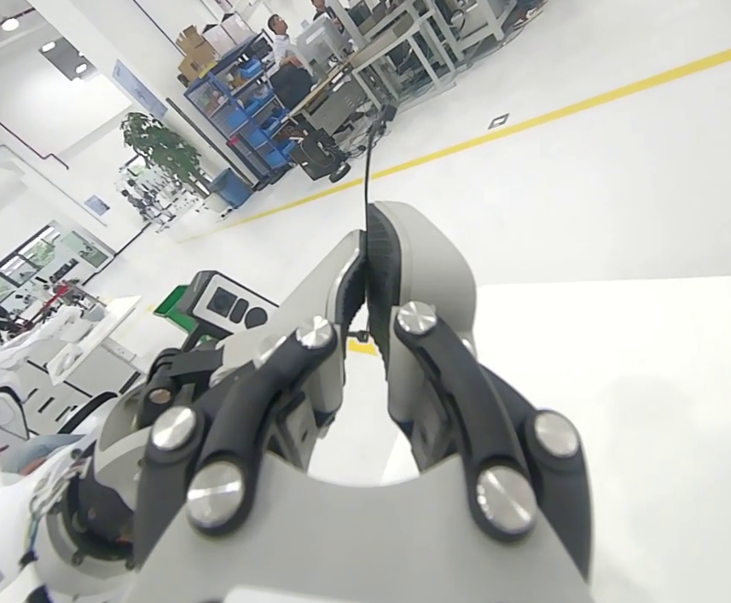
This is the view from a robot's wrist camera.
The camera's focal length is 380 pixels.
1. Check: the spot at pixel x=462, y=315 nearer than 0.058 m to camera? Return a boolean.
false
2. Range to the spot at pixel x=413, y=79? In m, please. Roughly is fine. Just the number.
3.9
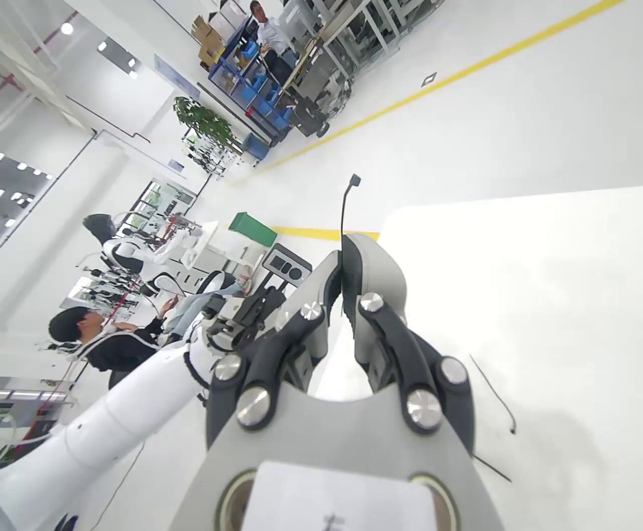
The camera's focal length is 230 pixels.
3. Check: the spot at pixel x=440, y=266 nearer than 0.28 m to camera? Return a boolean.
false
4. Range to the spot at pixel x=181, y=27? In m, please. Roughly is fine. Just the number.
3.7
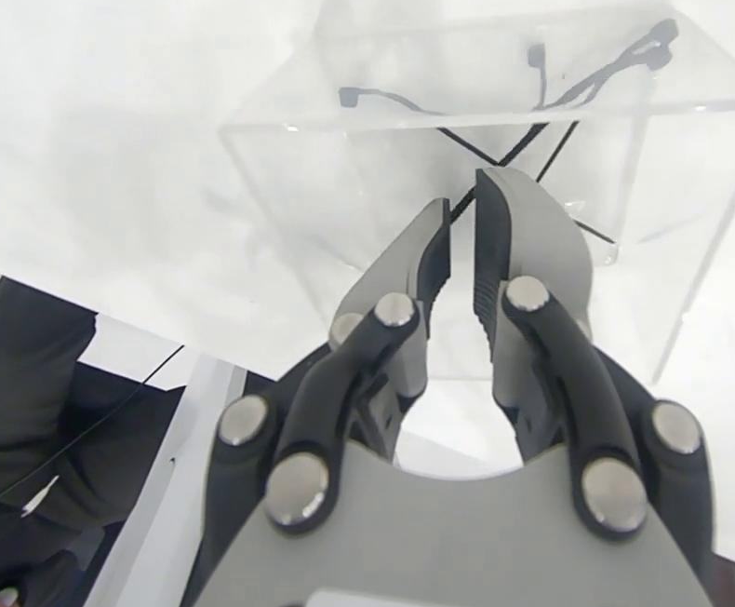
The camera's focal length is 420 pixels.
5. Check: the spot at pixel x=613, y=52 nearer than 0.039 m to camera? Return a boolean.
false
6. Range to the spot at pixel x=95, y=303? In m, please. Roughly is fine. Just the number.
0.2
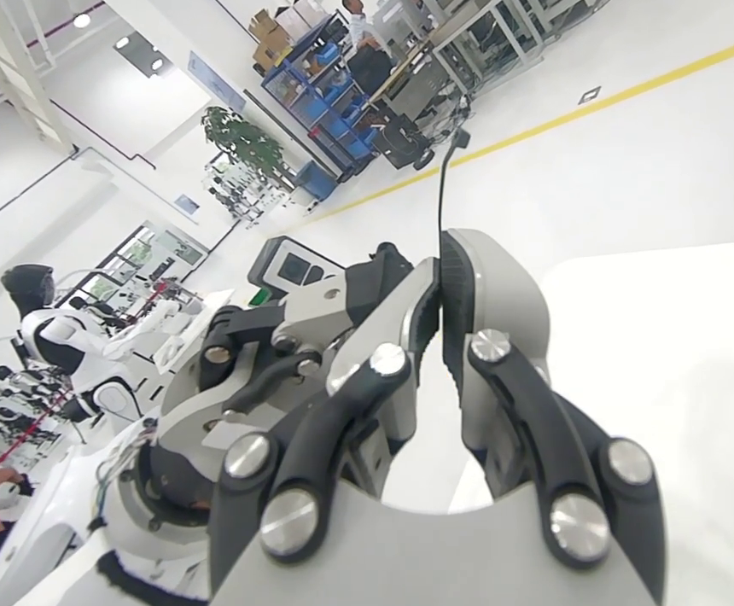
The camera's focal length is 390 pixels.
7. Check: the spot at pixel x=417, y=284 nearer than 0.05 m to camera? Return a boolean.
false
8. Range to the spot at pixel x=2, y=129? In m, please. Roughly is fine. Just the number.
6.2
